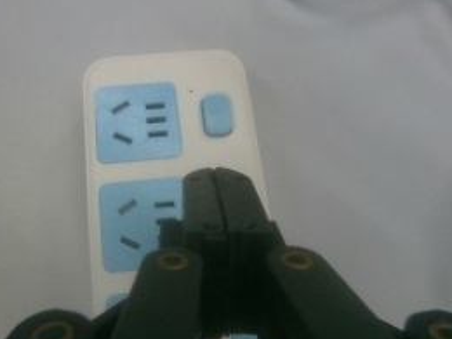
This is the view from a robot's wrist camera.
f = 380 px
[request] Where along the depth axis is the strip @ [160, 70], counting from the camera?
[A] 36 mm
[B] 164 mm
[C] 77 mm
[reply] [B]
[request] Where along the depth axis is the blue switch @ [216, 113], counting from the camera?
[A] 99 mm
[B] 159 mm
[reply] [B]
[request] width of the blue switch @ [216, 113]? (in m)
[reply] 0.012 m
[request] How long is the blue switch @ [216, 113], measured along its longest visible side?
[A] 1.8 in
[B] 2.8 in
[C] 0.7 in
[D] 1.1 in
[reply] [C]
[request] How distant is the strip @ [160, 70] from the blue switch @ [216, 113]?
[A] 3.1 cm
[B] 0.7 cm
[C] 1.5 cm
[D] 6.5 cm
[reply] [A]
